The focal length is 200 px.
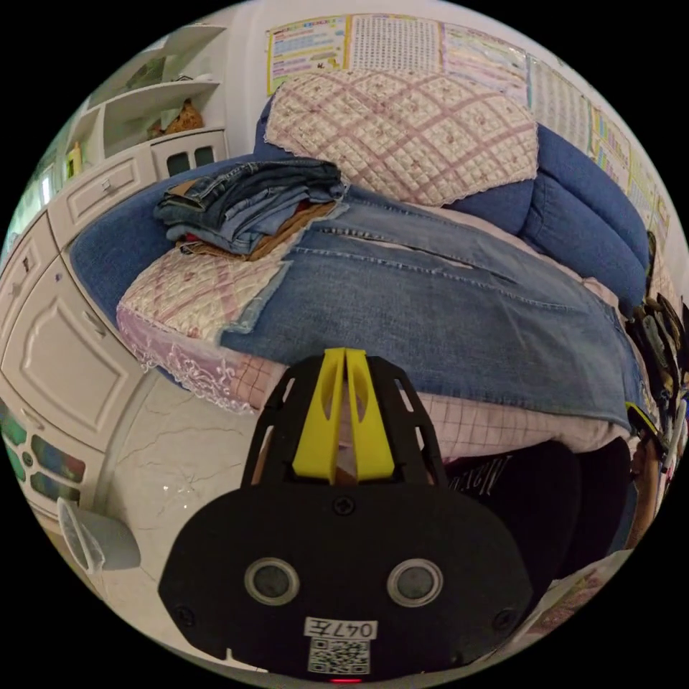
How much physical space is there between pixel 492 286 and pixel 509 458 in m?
0.371

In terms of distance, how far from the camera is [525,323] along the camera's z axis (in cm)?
33.0

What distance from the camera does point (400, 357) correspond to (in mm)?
288

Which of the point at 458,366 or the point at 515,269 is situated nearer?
the point at 458,366

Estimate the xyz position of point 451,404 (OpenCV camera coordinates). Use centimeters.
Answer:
(14.3, 7.5, 25.1)

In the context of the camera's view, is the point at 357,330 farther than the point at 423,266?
No

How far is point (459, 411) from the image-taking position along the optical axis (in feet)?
0.809

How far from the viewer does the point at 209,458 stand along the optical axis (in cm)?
85.7

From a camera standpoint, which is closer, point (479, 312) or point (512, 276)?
point (479, 312)

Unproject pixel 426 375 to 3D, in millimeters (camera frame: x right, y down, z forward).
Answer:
(112, 37, 272)

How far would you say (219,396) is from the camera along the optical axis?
1.184 ft

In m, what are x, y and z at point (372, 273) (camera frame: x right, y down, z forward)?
(0.050, -0.156, 0.395)

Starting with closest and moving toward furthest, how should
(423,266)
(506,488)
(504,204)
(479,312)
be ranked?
(506,488), (479,312), (423,266), (504,204)

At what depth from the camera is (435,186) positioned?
24.51 inches

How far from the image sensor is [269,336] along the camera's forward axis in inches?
11.66

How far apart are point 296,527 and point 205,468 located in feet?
4.100

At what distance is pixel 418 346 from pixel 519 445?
23.0 cm

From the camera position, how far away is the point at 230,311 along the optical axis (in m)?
0.350

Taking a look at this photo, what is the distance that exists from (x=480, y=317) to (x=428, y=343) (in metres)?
0.139

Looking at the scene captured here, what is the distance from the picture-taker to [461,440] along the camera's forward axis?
23.7 centimetres

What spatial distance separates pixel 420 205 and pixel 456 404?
818mm

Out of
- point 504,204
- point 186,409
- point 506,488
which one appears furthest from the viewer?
point 186,409

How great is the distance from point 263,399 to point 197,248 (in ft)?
1.916
